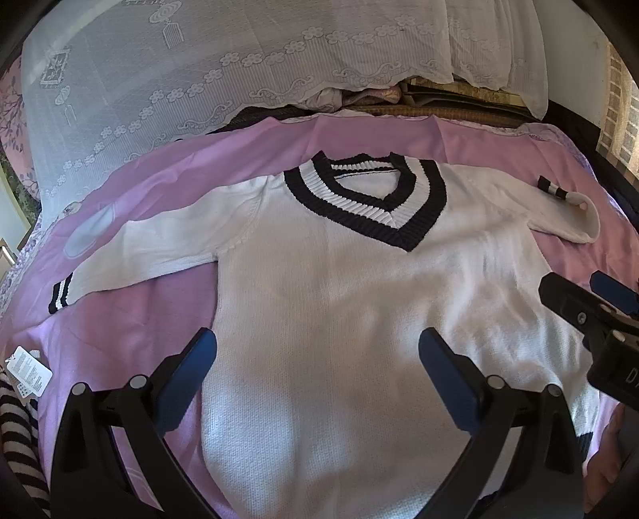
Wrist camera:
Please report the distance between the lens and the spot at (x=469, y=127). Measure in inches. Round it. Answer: 15 in.
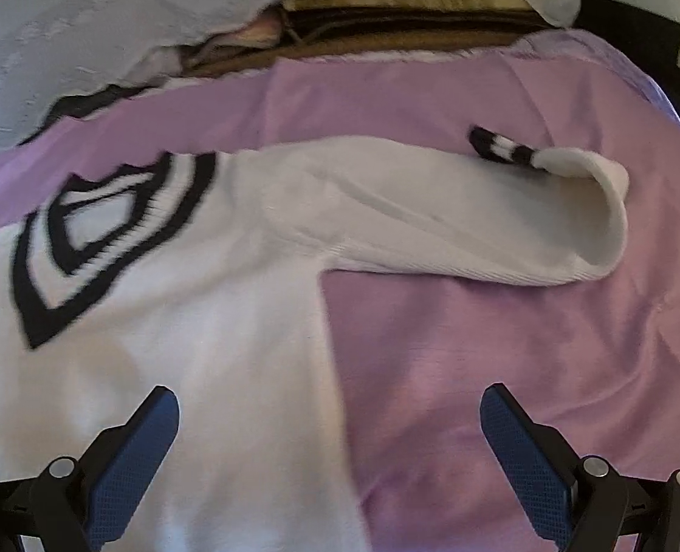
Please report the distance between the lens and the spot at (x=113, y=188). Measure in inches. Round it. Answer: 12 in.
